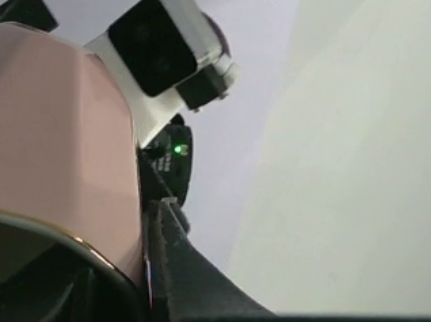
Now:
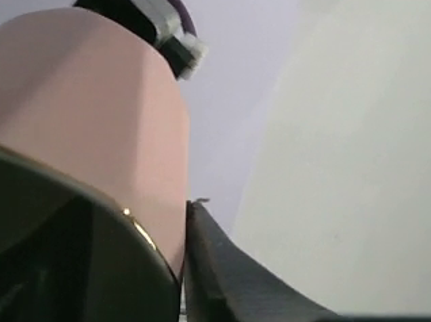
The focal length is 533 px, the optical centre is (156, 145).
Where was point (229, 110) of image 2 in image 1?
[222, 153]
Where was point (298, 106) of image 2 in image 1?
[290, 147]
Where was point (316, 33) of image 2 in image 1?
[305, 76]
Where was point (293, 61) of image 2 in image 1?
[284, 104]
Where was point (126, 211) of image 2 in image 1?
moved
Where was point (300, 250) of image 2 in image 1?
[296, 289]
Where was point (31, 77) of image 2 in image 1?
moved
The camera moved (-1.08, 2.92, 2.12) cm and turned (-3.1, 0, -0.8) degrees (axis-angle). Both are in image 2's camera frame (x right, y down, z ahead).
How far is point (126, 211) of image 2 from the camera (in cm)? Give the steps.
Same point in image 1: it moved, so can't triangulate
Depth ≈ 11.4 cm
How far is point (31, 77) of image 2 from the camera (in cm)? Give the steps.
Same point in image 1: it moved, so can't triangulate
Depth ≈ 13.3 cm
